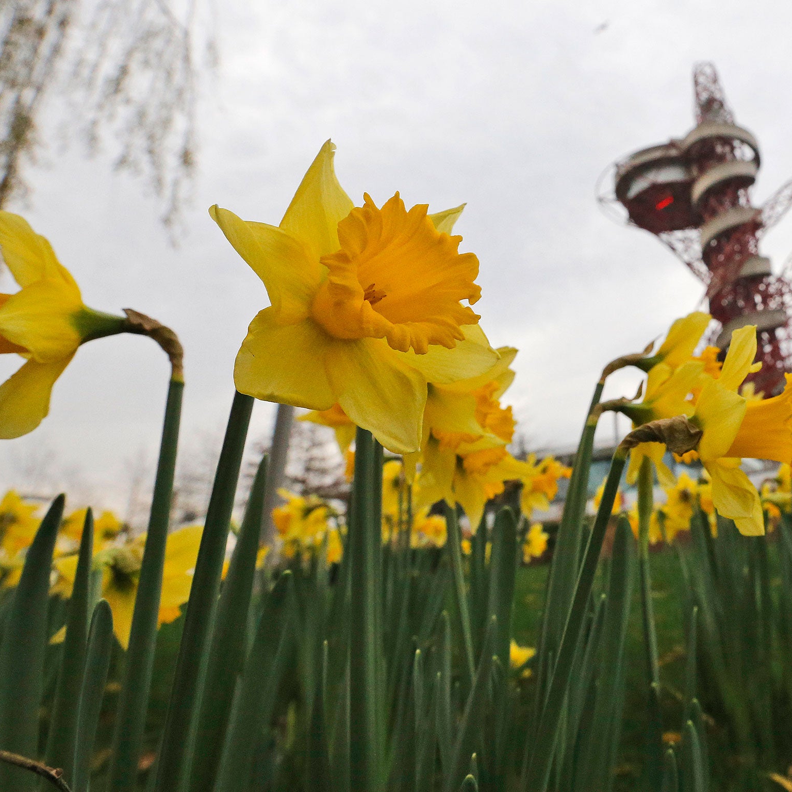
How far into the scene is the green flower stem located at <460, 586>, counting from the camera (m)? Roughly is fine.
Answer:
0.51 metres
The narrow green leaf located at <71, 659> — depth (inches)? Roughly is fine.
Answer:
13 inches
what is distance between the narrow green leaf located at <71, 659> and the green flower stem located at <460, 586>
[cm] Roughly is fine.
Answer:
25 centimetres
